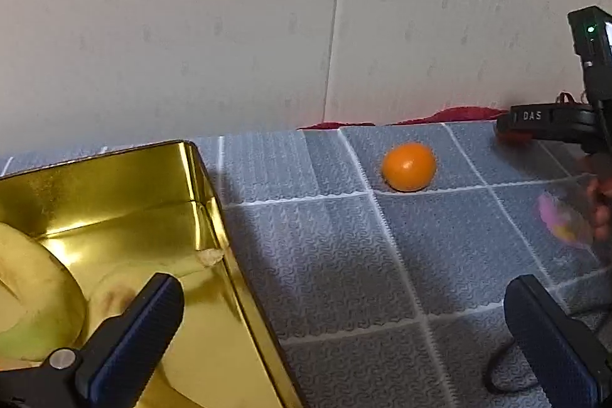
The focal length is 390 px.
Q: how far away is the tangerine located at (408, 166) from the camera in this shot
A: Roughly 274 mm
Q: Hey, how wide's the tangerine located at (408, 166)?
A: Roughly 42 mm
